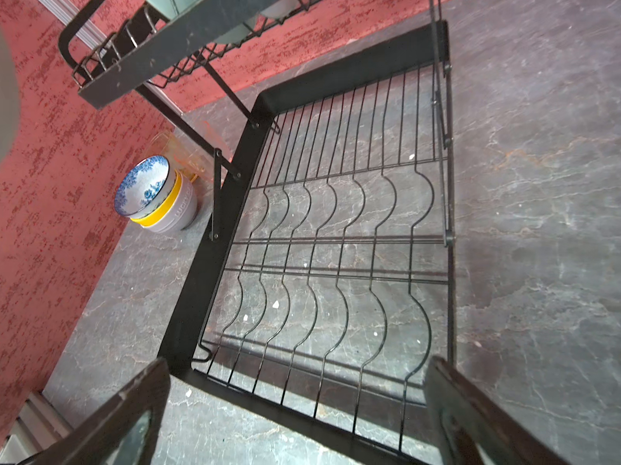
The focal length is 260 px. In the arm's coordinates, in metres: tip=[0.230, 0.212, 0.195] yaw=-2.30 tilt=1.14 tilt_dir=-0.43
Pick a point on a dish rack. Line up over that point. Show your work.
Dish rack: pixel (314, 315)
Spot straight below the gripper: (404, 393)
Error right in the picture ≈ -0.079 m
Error up in the picture ≈ 0.073 m
Picture right, in the arm's axes = (cos(yaw), sin(yaw)) = (cos(-2.30), sin(-2.30)) = (-0.666, -0.746)
Picture up, in the arm's axes = (-sin(yaw), cos(yaw)) = (0.746, -0.666)
Move = error right · picture right + error up · picture up = -0.079 · (-0.666, -0.746) + 0.073 · (0.746, -0.666) = (0.107, 0.010) m
Goal = tip + move = (0.230, 0.212) + (0.107, 0.010) = (0.337, 0.222) m
Length of the move = √(0.107² + 0.010²) = 0.107 m
Lined up before the move (within 0.02 m)? 0.107 ≥ 0.02, so no
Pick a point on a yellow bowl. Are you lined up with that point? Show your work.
Yellow bowl: pixel (162, 210)
Spot straight below the gripper: (404, 393)
Error right in the picture ≈ -0.311 m
Error up in the picture ≈ 0.250 m
Picture right, in the arm's axes = (cos(yaw), sin(yaw)) = (cos(-2.30), sin(-2.30)) = (-0.666, -0.746)
Picture up, in the arm's axes = (-sin(yaw), cos(yaw)) = (0.746, -0.666)
Move = error right · picture right + error up · picture up = -0.311 · (-0.666, -0.746) + 0.250 · (0.746, -0.666) = (0.394, 0.066) m
Goal = tip + move = (0.230, 0.212) + (0.394, 0.066) = (0.624, 0.278) m
Length of the move = √(0.394² + 0.066²) = 0.399 m
Lined up (within 0.02 m)? 0.399 ≥ 0.02, so no
